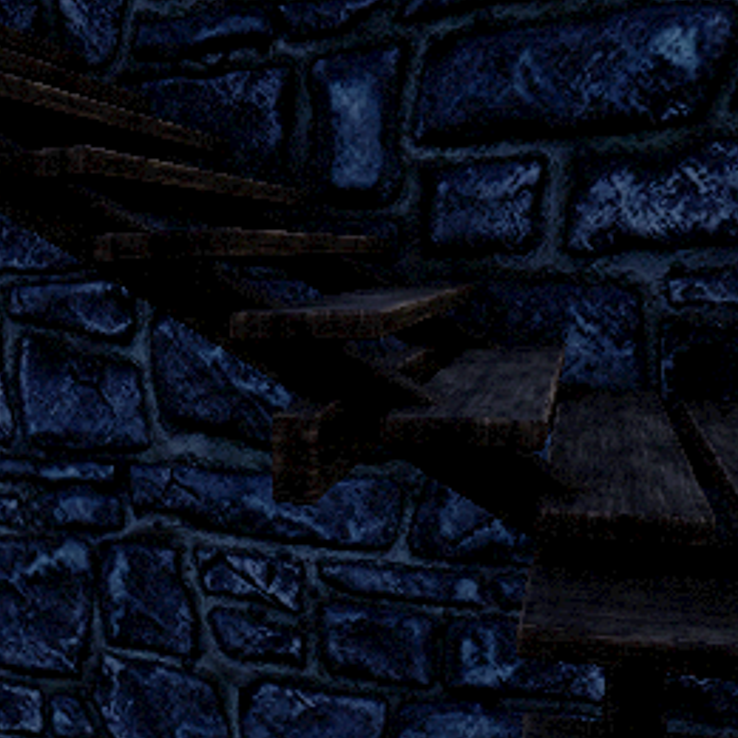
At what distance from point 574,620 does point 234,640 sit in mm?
2955

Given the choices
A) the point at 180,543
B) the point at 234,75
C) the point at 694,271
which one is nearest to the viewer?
the point at 694,271

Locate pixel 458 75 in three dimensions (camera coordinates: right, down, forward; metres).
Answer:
(0.29, -1.05, 3.86)

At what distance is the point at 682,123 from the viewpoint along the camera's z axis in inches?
147

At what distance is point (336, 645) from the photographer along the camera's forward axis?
4204mm

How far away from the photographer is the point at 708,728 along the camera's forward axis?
3.90 metres

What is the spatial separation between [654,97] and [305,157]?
1294mm

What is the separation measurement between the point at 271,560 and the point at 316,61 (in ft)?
6.94

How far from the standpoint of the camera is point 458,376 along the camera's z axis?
8.96 feet

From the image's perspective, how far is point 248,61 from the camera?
4.02 m

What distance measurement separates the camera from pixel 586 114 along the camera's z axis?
379 centimetres

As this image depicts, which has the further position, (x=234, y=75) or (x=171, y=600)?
(x=171, y=600)

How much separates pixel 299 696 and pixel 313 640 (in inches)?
12.6

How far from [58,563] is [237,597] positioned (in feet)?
3.30

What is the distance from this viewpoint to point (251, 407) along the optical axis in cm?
417

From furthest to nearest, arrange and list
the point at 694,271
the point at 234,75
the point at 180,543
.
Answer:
the point at 180,543, the point at 234,75, the point at 694,271

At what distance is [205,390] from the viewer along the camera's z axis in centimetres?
421

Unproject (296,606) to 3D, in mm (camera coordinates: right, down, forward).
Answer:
(-346, 1140, 4224)

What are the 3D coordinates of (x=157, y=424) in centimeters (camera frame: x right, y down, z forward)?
(-101, 27, 427)

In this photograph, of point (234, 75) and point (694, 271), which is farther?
point (234, 75)

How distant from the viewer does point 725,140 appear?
12.2 ft

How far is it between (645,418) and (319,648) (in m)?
1.94

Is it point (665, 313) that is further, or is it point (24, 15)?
point (24, 15)
